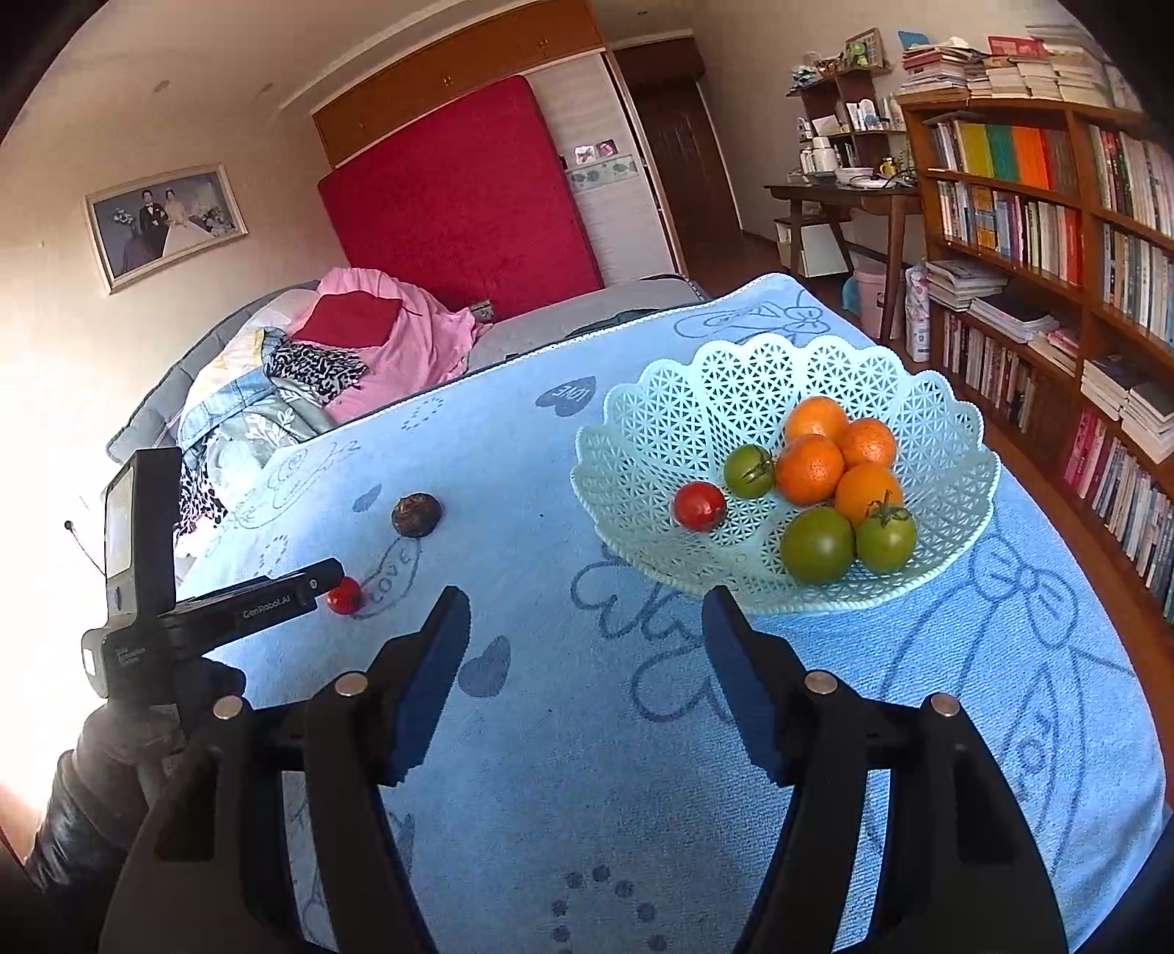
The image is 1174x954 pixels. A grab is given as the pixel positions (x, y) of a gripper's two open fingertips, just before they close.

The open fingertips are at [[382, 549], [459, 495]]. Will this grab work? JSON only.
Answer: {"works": true}

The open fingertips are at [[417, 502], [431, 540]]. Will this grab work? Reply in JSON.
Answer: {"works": true}

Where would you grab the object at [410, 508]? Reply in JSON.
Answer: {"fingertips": [[404, 558], [437, 488]]}

